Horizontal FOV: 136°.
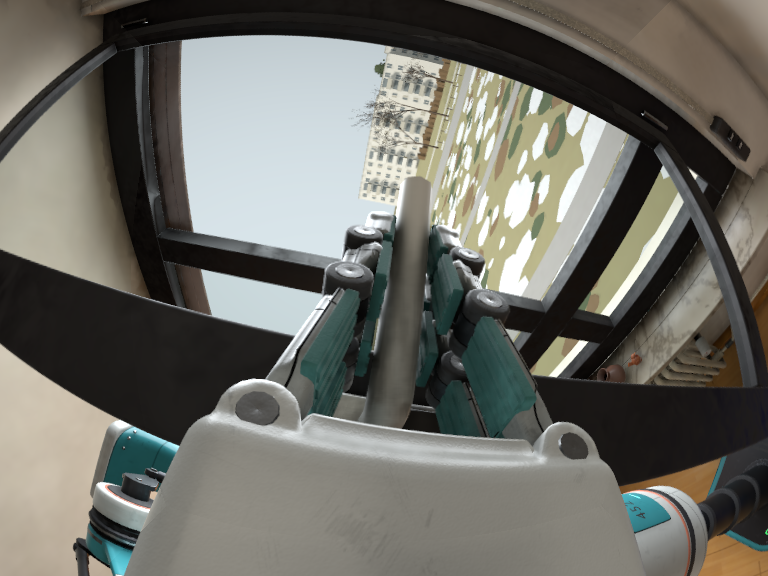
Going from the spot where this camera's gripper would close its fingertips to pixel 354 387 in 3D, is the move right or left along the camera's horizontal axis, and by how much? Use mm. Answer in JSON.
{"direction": "left", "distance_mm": 25}

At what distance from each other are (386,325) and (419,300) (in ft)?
0.059

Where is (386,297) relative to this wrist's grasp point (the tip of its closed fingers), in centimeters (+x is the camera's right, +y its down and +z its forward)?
(-0.8, 0.7, -1.5)

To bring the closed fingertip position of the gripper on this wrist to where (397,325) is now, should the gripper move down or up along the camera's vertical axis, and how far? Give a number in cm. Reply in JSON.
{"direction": "down", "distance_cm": 1.8}

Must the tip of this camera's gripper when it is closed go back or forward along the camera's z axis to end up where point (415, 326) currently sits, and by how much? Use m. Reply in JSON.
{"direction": "back", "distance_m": 0.023}

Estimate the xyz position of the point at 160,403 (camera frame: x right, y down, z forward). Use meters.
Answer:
(-0.122, 0.063, 0.138)

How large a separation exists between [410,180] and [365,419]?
11.9 cm

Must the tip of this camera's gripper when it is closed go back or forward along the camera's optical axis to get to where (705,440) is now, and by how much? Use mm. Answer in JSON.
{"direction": "forward", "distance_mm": 19}

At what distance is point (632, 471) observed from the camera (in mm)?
153

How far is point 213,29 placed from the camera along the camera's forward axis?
0.410 metres

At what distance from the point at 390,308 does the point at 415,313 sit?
1.0cm

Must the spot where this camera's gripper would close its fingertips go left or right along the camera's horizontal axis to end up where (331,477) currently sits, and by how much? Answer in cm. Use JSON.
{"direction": "left", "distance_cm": 1.7}

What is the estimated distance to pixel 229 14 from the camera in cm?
43.4

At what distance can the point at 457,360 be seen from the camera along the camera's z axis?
0.113 metres

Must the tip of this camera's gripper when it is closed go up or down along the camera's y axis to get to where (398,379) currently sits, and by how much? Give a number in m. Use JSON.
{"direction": "down", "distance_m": 0.036}

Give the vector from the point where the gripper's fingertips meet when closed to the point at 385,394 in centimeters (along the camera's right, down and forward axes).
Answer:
(-0.9, 4.2, -3.7)

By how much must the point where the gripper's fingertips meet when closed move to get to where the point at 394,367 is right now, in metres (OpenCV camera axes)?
(-0.005, 0.032, -0.033)

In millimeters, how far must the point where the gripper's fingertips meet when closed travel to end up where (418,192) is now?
47

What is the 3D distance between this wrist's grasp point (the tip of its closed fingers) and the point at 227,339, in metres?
0.102

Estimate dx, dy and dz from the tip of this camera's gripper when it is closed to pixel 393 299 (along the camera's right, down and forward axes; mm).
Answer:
(-5, 8, -19)
